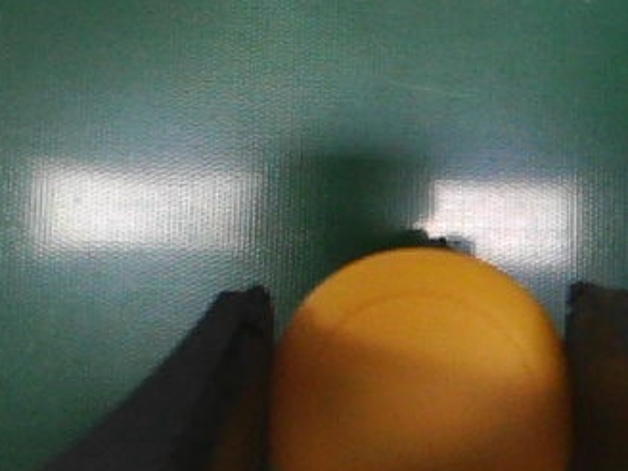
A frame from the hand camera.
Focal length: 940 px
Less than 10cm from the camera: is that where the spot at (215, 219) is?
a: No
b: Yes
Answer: a
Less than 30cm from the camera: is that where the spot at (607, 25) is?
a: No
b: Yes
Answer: b
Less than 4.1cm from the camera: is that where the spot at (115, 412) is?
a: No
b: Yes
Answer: a
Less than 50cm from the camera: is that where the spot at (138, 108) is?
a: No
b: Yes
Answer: b
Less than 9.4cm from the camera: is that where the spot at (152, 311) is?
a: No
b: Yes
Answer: a
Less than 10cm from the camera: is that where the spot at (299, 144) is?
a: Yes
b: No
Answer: b
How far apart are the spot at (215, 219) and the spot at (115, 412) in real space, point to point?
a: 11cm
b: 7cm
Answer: a
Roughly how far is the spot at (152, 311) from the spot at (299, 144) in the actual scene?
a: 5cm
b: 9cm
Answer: a
